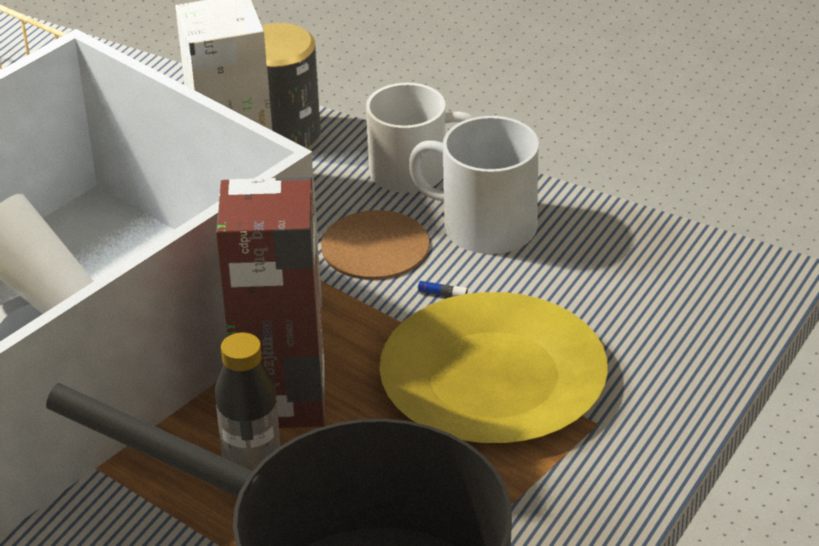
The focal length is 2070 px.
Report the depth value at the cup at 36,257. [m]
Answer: 1.72 metres.
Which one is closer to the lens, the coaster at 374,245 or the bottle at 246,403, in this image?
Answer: The bottle.
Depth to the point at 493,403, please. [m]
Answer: 1.73 metres.
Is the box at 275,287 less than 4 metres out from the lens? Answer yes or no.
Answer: Yes.
